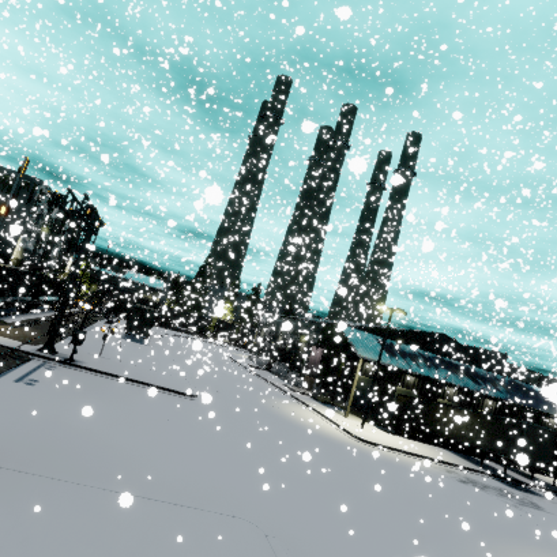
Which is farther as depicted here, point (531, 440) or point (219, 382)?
point (219, 382)

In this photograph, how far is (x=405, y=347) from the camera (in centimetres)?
4619

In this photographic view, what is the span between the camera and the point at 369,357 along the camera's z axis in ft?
129

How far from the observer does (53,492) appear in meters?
9.86

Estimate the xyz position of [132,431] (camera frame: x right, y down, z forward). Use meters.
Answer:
(-5.85, 6.09, 17.01)

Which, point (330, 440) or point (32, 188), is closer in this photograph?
point (330, 440)

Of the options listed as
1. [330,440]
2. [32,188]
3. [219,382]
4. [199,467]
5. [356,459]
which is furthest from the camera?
[32,188]

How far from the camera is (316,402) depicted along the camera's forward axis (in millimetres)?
42650

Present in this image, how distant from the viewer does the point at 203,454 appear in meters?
17.0

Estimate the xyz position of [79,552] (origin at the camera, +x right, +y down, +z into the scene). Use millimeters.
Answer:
(-3784, 5189, 8046)

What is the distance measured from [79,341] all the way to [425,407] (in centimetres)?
3133

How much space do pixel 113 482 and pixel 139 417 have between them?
292 inches

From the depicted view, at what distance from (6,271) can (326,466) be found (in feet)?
87.8

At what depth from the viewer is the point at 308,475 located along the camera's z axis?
1870 centimetres

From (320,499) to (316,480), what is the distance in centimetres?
221

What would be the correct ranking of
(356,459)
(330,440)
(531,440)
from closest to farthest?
(356,459), (330,440), (531,440)

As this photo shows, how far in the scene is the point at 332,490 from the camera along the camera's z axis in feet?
58.2

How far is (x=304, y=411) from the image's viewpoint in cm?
3599

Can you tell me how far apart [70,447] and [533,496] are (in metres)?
30.6

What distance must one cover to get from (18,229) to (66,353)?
2515cm

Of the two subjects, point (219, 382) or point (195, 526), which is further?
point (219, 382)

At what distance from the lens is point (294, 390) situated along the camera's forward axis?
1783 inches

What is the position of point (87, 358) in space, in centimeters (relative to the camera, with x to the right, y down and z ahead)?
(-1257, 532, 2773)
